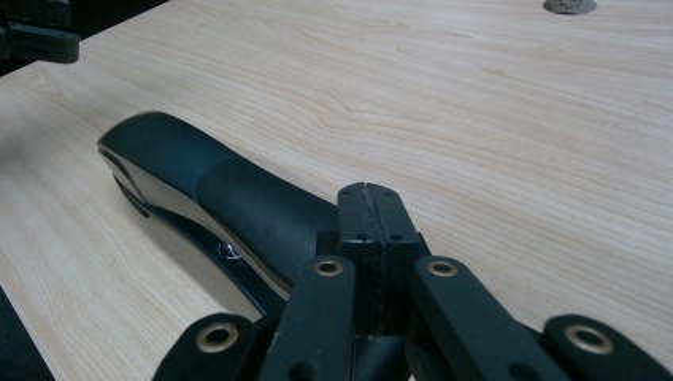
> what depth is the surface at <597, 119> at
243 mm
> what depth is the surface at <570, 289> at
167 mm
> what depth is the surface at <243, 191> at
160 mm
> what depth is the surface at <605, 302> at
161 mm
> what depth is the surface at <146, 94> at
359 mm
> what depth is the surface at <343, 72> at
334 mm
